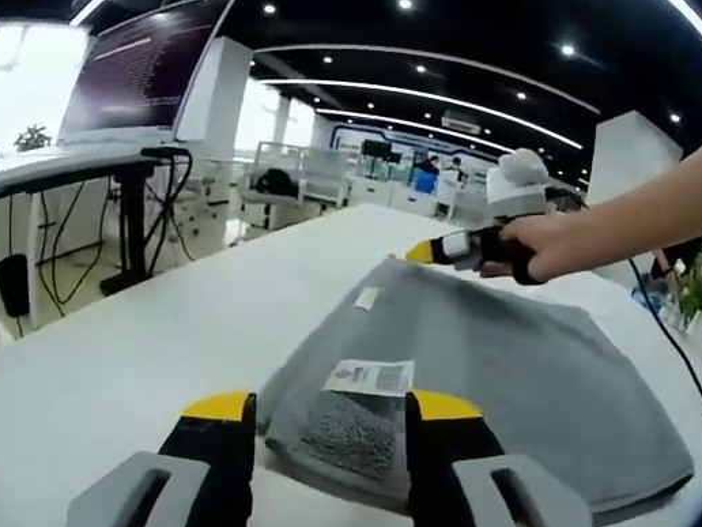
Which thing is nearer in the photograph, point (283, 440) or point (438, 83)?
point (283, 440)

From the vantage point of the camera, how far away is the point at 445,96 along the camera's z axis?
178.82 inches

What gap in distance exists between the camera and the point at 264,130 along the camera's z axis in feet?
17.244

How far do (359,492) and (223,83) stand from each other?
15.080 feet

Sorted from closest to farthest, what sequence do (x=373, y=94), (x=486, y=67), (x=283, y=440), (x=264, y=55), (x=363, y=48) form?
(x=283, y=440)
(x=486, y=67)
(x=363, y=48)
(x=264, y=55)
(x=373, y=94)

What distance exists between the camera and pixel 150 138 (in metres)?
0.259

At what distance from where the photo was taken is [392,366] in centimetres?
15.8

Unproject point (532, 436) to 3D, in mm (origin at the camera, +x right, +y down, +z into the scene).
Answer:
(119, 111, 134)

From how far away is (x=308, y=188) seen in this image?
2.772 meters

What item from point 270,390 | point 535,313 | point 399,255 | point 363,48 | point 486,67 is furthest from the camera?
point 363,48

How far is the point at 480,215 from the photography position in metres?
2.560

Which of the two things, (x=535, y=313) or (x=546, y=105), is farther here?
(x=546, y=105)

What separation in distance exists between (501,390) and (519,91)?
4.960 metres

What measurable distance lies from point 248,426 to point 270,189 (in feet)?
8.238

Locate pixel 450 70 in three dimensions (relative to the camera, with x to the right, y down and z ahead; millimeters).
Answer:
(1574, -2988, 3548)

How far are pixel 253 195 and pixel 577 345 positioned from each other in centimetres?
242.7

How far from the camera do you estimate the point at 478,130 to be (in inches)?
211.77

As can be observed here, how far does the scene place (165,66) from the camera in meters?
0.250

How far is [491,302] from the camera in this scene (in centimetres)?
34.4

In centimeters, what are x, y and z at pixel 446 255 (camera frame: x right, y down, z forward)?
(11.2, -0.9, 32.4)

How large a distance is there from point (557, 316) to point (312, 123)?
6222 millimetres

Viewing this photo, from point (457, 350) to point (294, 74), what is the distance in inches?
241.23

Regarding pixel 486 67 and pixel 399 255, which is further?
pixel 486 67
